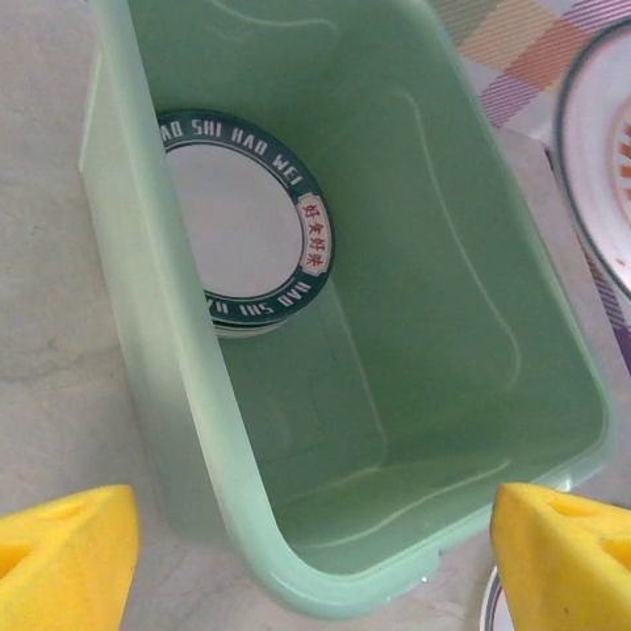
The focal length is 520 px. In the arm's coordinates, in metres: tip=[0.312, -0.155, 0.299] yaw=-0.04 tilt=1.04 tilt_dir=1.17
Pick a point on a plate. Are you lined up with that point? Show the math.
Plate: pixel (255, 216)
Where the gripper would land if lowered vertically: (69, 564)
Offset right in the picture: about 0.085 m
Offset up in the picture: about 0.258 m
Picture right, in the arm's axes = (cos(yaw), sin(yaw)) = (cos(-0.04), sin(-0.04)) = (0.999, -0.040)
Picture up, in the arm's axes = (-sin(yaw), cos(yaw)) = (0.040, 0.999)
Move = offset right * picture right + offset up * picture up = 0.085 * (0.999, -0.040) + 0.258 * (0.040, 0.999) = (0.095, 0.254) m
Target = tip + move = (0.312, -0.155) + (0.095, 0.254) = (0.407, 0.099) m
Distance to move = sqrt(0.095^2 + 0.254^2) = 0.271 m
Lined up (within 0.02 m)? 0.271 >= 0.02, so no
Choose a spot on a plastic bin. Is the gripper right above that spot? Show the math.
Plastic bin: pixel (349, 439)
Where the gripper would land if lowered vertically: (69, 564)
Offset right in the picture: about 0.200 m
Offset up in the picture: about 0.098 m
Picture right, in the arm's axes = (cos(yaw), sin(yaw)) = (cos(-0.04), sin(-0.04)) = (0.999, -0.040)
Picture up, in the arm's axes = (-sin(yaw), cos(yaw)) = (0.040, 0.999)
Move = offset right * picture right + offset up * picture up = 0.200 * (0.999, -0.040) + 0.098 * (0.040, 0.999) = (0.204, 0.090) m
Target = tip + move = (0.312, -0.155) + (0.204, 0.090) = (0.516, -0.065) m
Distance to move = sqrt(0.204^2 + 0.090^2) = 0.223 m
Lined up (within 0.02 m)? 0.223 >= 0.02, so no
